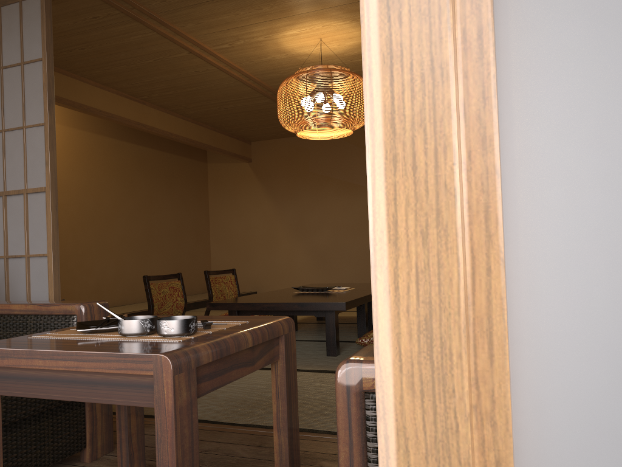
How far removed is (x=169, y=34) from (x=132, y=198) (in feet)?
10.7

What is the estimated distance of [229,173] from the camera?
8840 mm

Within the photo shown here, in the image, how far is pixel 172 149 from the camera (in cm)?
810

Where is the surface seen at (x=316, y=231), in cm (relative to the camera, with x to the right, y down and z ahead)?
(8, -19, 828)

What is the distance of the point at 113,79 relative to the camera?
546 centimetres

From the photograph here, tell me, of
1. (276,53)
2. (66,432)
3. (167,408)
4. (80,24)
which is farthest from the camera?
(276,53)

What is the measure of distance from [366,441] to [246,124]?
23.5 feet

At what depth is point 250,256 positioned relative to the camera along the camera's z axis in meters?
8.69

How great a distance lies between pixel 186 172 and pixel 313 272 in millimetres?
2515

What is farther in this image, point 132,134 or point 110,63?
point 132,134

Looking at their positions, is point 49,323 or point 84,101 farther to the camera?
point 84,101

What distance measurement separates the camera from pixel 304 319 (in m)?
5.47

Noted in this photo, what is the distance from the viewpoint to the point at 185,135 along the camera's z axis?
697cm

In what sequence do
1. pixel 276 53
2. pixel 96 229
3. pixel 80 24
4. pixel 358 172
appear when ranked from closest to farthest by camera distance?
1. pixel 80 24
2. pixel 276 53
3. pixel 96 229
4. pixel 358 172

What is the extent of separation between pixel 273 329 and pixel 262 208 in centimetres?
739

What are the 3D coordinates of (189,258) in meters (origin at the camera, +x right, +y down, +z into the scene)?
(-1.89, 0.22, 8.37)

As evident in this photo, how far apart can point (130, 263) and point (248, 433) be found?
5.56 metres

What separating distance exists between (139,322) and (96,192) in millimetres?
5955

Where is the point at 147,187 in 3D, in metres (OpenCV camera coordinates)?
(-2.28, -0.79, 7.50)

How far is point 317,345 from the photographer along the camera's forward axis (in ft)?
12.7

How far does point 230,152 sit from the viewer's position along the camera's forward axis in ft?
26.4

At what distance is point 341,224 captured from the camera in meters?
8.14

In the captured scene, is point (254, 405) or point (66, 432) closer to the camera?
point (66, 432)
